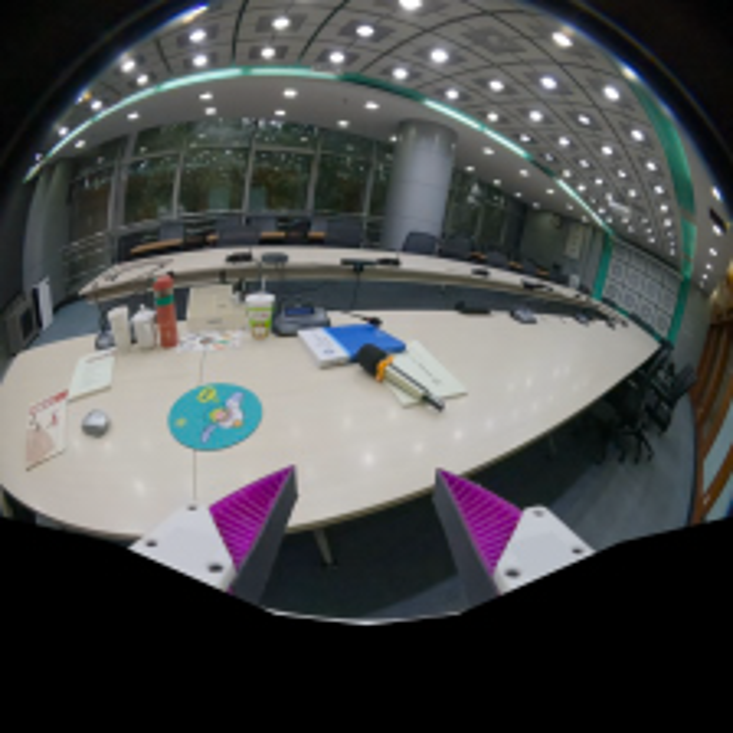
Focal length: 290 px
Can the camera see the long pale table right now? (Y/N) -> Y
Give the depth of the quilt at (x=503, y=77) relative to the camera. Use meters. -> not in the image
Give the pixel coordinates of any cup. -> (x=165, y=319)
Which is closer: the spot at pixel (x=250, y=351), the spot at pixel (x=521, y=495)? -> spot at pixel (x=250, y=351)
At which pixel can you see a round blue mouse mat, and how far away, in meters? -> (x=217, y=417), 0.542 m
